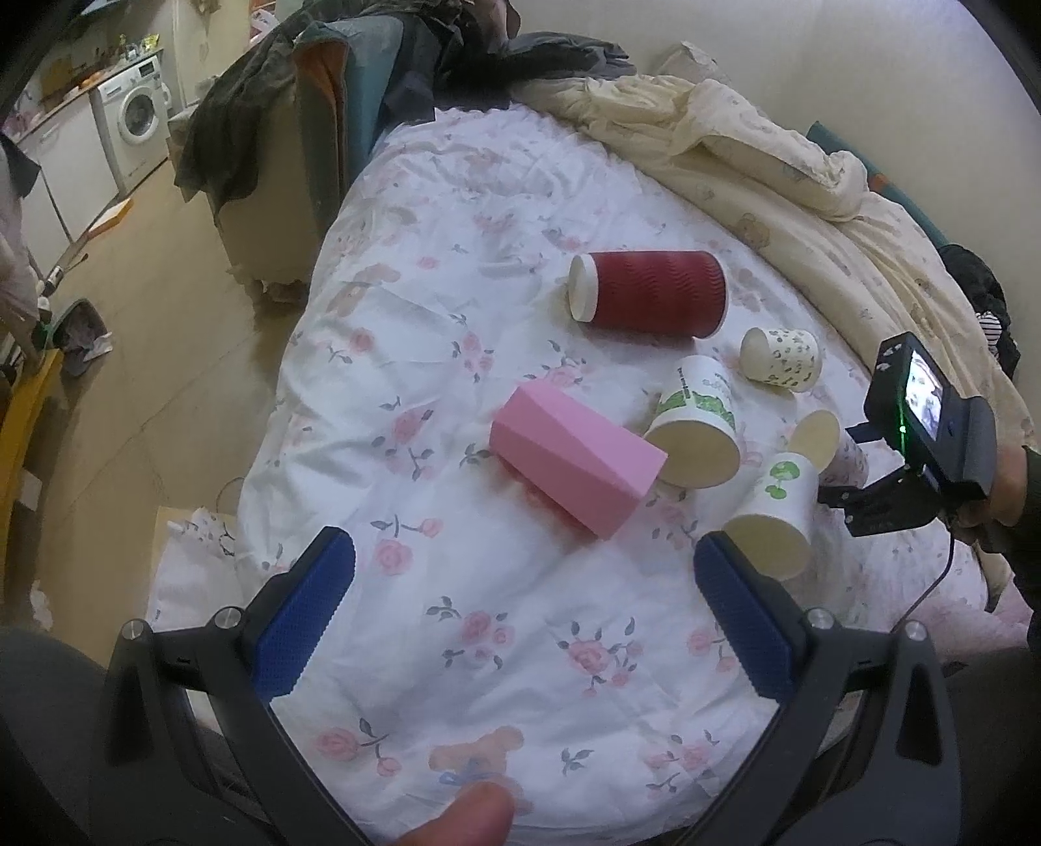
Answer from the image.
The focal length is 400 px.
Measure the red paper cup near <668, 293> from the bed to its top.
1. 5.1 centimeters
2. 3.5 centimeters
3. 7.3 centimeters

3

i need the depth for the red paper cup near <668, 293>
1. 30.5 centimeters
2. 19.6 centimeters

1

